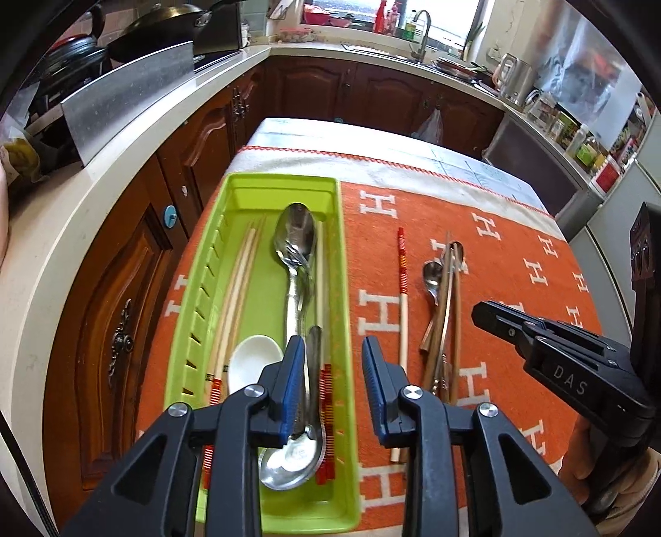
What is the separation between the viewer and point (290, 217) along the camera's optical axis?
0.751 ft

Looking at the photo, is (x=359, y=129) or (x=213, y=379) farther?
(x=359, y=129)

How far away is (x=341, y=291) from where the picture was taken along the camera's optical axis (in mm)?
178

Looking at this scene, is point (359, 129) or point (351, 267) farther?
point (359, 129)

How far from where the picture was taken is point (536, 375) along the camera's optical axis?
8.3 centimetres

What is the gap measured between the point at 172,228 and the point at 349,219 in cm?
28.8

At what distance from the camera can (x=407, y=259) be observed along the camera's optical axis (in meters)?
0.259

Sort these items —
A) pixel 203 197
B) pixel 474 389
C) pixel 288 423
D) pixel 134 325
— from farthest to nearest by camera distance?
1. pixel 203 197
2. pixel 134 325
3. pixel 474 389
4. pixel 288 423

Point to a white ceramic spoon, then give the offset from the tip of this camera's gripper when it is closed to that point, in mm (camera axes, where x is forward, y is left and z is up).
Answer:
(252, 355), offset (47, 56, -21)

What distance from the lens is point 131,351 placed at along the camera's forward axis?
24.7 centimetres

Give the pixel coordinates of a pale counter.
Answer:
[83, 198]

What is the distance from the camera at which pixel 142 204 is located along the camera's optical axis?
256 millimetres

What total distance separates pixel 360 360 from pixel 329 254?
9.8 cm

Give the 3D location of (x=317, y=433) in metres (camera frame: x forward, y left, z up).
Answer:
(0.146, 0.008, -0.101)

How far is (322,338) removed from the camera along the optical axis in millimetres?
193

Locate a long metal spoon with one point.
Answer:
[296, 248]

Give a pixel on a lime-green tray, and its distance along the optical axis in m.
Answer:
(285,182), 0.247 m

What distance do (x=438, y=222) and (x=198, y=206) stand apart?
1.425 feet

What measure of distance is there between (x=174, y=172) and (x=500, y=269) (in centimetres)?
50.1

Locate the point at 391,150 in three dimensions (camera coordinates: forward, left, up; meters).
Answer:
(0.394, -0.109, 0.227)

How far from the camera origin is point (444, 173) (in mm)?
384
